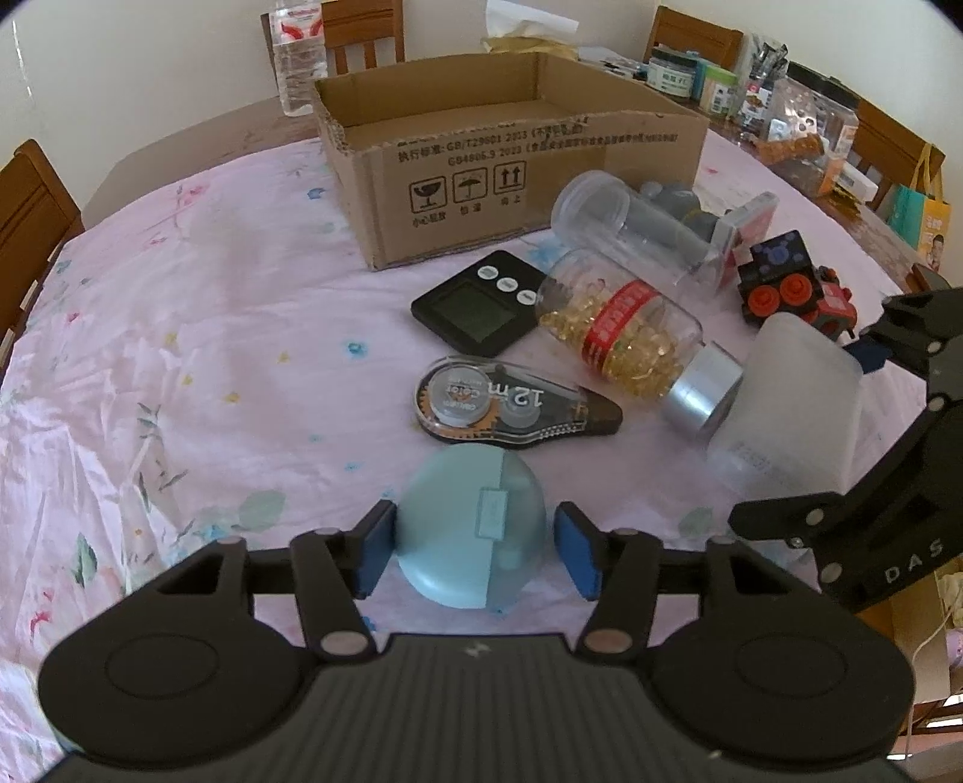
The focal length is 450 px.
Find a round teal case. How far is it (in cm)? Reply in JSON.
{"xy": [470, 542], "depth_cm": 13.4}
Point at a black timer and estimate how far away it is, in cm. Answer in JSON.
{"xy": [475, 307], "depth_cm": 21.7}
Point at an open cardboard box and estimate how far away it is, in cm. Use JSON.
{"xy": [512, 157], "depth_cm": 21.6}
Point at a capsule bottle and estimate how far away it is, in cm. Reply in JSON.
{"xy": [626, 336], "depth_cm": 17.0}
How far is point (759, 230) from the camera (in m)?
0.225
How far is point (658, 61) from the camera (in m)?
0.463
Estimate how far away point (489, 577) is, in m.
0.130
